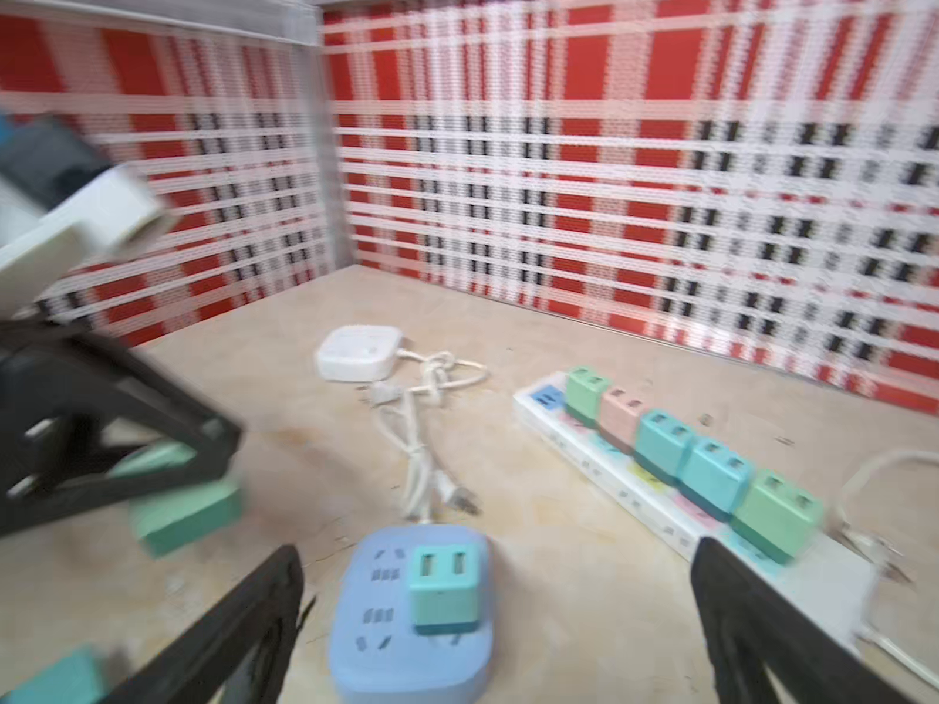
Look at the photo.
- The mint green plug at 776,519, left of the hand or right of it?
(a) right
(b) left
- (a)
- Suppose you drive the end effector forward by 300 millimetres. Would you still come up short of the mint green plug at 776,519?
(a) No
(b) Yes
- (a)
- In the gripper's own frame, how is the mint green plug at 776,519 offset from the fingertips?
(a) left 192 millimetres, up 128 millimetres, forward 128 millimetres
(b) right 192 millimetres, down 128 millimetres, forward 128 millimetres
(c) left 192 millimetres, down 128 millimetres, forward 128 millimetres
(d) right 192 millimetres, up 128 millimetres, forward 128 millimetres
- (b)
